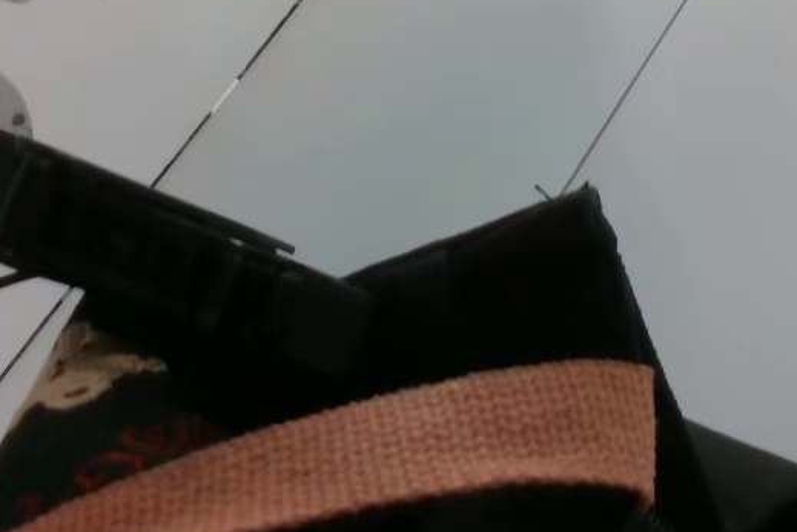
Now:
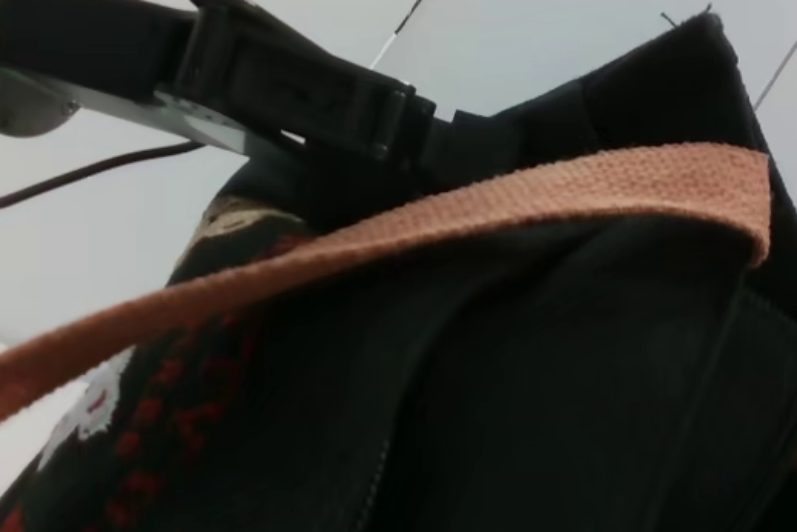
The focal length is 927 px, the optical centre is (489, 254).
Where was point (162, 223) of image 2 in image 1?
out of view
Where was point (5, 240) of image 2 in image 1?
out of view
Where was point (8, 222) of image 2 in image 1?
out of view
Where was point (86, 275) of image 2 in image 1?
out of view
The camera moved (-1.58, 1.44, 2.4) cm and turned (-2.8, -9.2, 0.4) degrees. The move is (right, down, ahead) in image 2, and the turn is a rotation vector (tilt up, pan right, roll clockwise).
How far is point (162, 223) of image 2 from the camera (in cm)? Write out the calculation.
In image 1: out of view, so can't triangulate
Estimated depth ≈ 77.1 cm
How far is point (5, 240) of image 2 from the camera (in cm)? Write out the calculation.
In image 1: out of view, so can't triangulate
Estimated depth ≈ 71.3 cm
